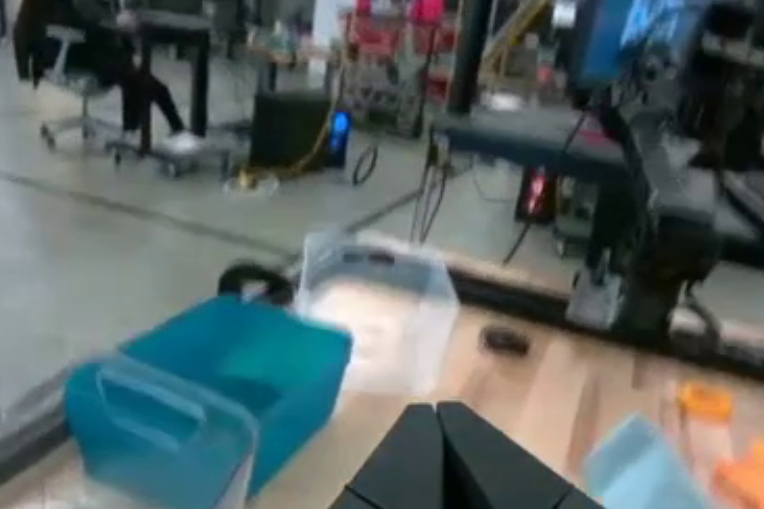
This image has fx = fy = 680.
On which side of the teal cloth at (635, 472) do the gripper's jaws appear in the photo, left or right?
left

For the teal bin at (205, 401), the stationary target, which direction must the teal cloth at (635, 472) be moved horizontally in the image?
left

